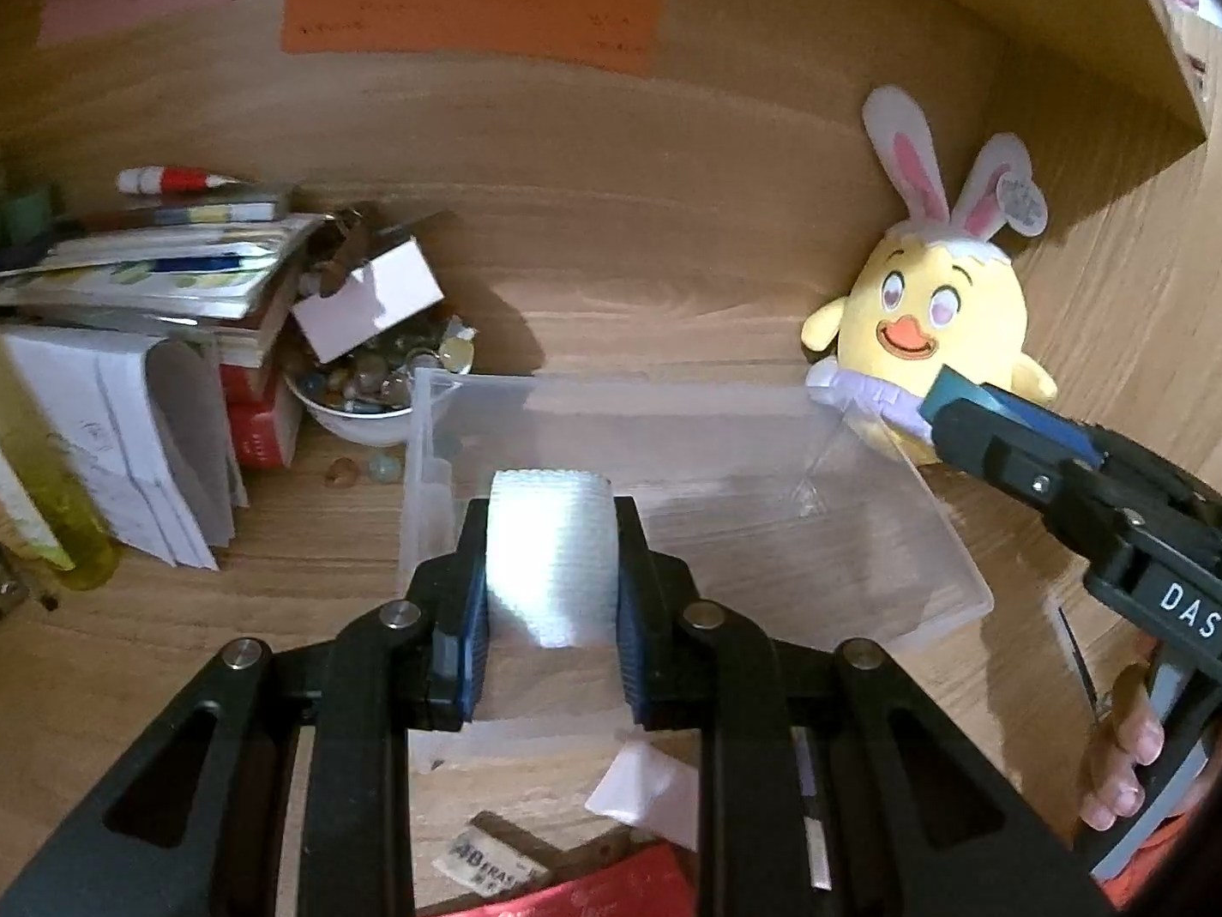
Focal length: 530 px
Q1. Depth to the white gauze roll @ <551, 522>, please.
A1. roughly 0.094 meters

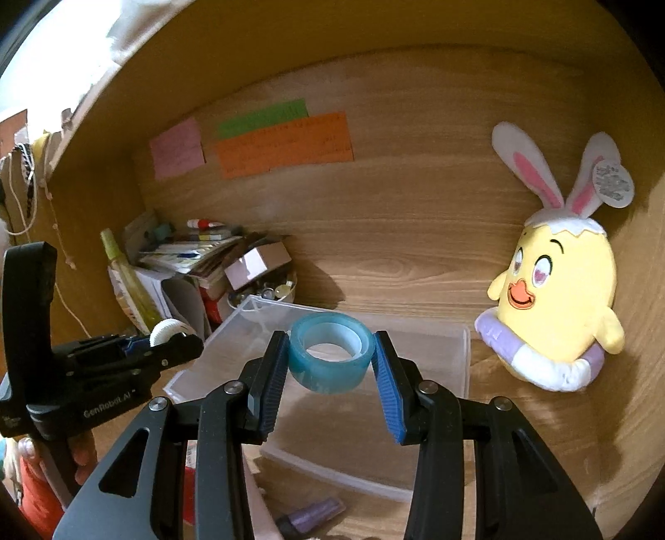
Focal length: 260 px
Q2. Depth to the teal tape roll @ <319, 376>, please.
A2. roughly 0.104 meters

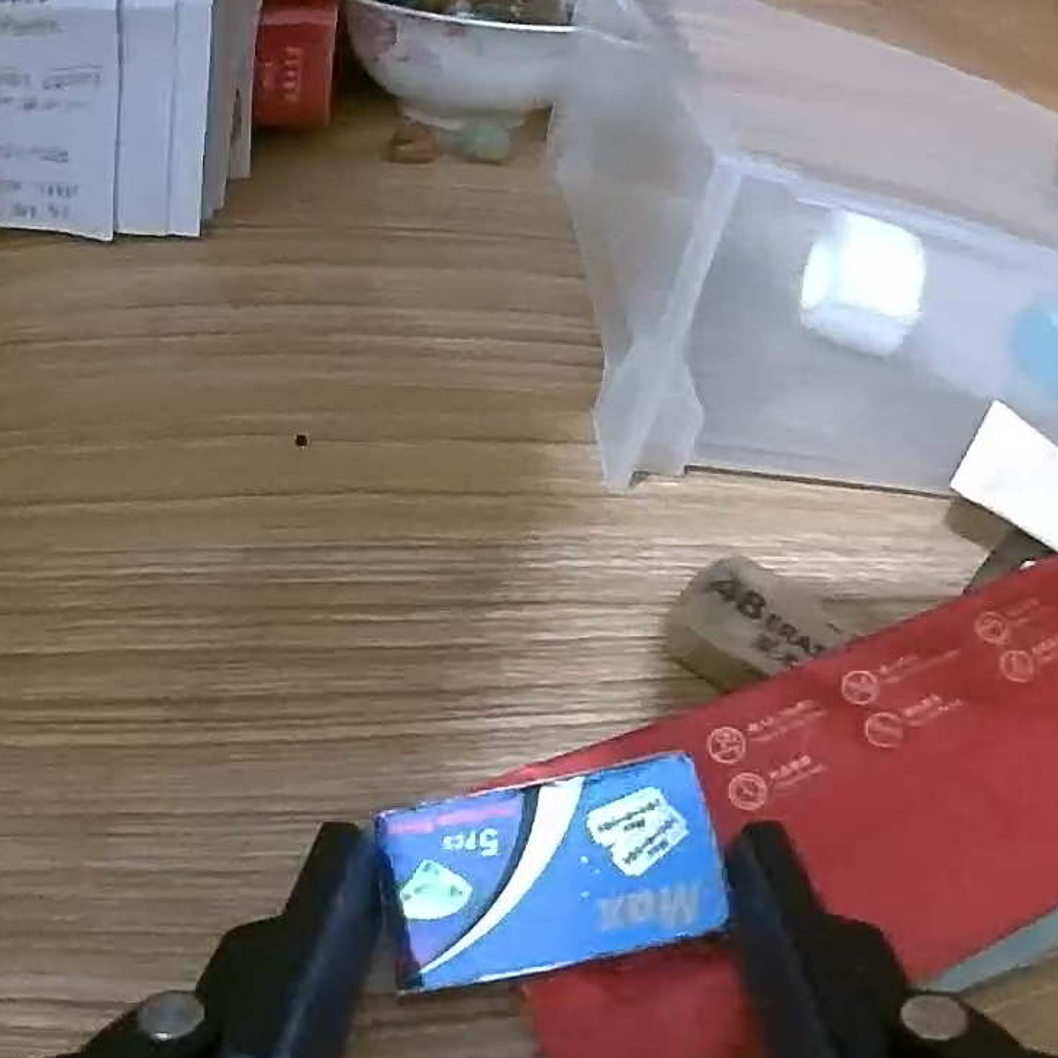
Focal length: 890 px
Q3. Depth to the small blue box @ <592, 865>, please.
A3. roughly 0.115 meters

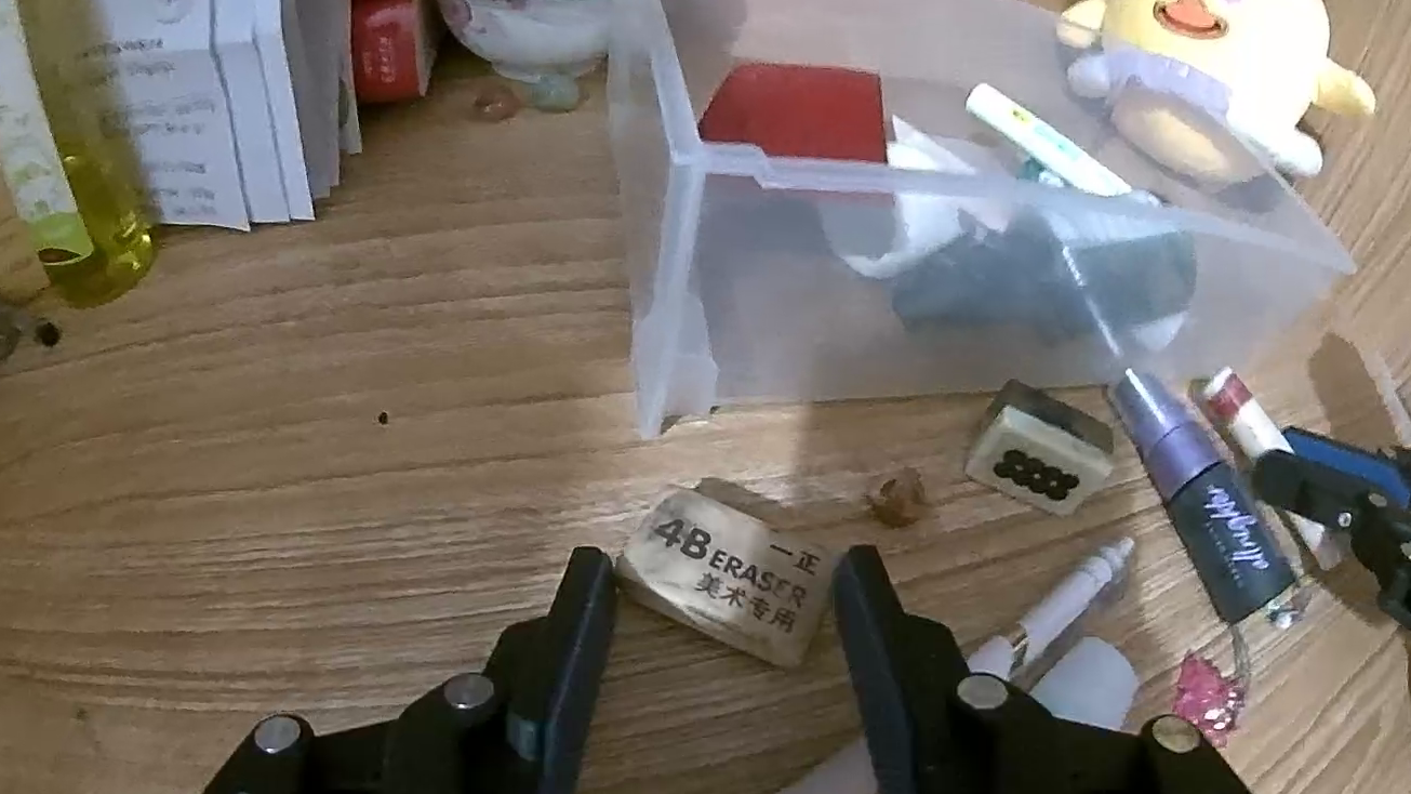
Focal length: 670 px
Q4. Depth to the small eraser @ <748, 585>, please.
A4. roughly 0.123 meters

